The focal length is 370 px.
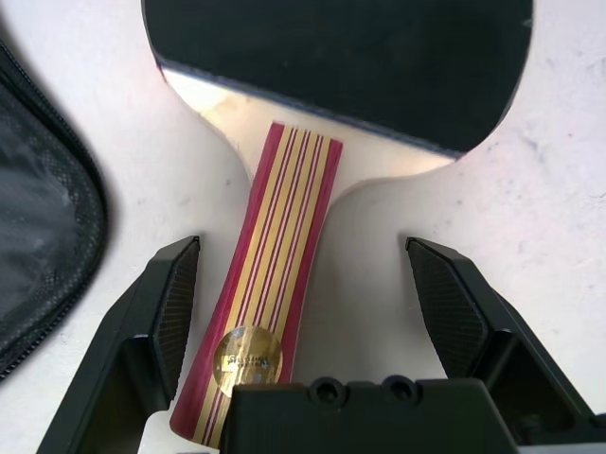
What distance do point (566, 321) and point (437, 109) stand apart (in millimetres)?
101

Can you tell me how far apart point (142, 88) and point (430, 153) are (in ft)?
0.400

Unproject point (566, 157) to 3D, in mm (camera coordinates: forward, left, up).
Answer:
(162, -118, 30)

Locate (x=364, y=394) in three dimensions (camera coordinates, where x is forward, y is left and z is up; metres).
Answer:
(0.063, -0.011, -0.029)

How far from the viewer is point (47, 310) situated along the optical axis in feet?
0.432

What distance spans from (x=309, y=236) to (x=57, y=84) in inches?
4.71

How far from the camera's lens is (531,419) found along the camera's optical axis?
0.251 feet

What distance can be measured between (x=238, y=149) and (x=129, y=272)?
63 mm

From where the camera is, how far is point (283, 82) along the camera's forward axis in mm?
156

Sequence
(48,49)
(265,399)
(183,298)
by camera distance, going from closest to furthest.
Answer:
1. (265,399)
2. (183,298)
3. (48,49)

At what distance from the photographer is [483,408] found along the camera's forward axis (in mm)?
62

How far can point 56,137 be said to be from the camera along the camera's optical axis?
0.143m

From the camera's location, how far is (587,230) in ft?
0.509

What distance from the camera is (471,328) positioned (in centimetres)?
9.0

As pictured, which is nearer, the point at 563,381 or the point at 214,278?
the point at 563,381

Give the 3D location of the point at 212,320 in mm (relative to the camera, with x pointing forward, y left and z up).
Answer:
(126, 29, -32)

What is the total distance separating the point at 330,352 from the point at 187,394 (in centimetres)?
5.5

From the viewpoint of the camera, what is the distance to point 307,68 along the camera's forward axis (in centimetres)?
15.7

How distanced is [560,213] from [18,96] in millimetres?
224

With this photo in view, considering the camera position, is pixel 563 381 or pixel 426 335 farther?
pixel 426 335

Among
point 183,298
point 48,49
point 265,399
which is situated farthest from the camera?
point 48,49

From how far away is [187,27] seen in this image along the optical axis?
0.513ft

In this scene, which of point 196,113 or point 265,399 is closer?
point 265,399
